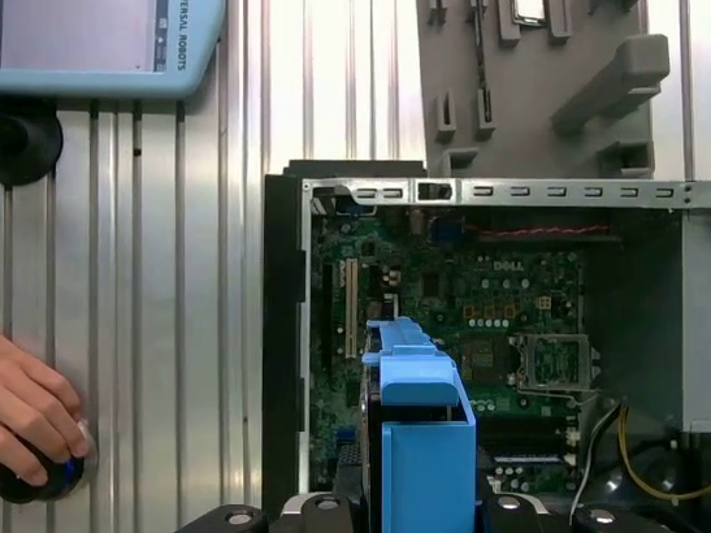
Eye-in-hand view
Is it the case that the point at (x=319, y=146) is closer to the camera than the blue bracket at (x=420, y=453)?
no

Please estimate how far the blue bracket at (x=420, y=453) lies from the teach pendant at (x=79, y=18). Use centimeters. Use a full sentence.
A straight line from the blue bracket at (x=420, y=453) to the teach pendant at (x=79, y=18) would be 50.7 centimetres long.

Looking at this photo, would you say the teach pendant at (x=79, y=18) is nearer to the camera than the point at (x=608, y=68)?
no

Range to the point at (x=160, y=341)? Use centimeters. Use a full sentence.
The estimated depth of the point at (x=160, y=341) from the camera is 48.0 centimetres.

